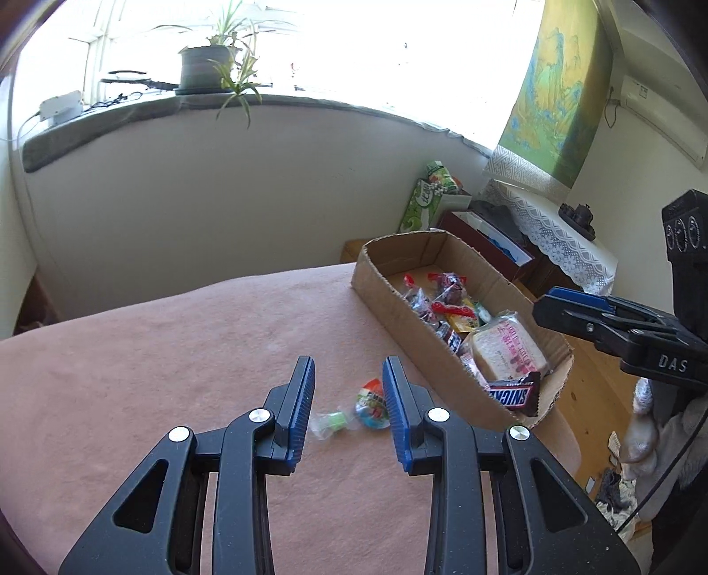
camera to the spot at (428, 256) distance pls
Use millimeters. 394
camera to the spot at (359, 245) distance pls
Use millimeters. 899
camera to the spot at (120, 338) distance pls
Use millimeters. 203
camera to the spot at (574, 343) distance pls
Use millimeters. 817
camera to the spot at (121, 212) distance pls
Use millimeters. 435
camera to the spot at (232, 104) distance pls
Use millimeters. 431
